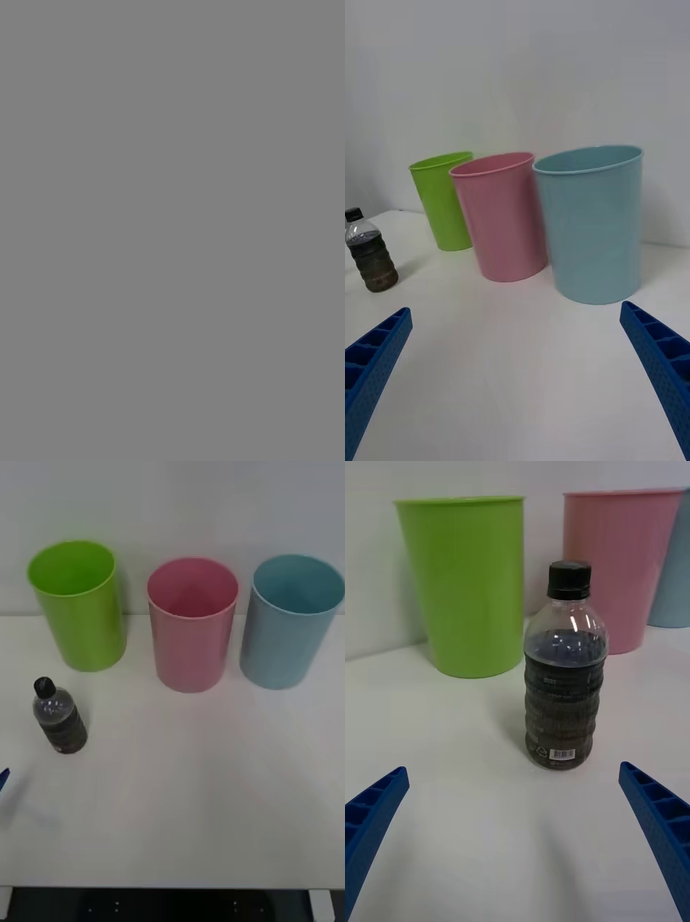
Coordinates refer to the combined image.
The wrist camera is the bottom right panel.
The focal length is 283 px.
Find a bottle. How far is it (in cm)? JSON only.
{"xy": [564, 670], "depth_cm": 21.0}
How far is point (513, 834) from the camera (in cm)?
22.3
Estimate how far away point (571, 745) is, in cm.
25.4
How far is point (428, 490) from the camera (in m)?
0.414
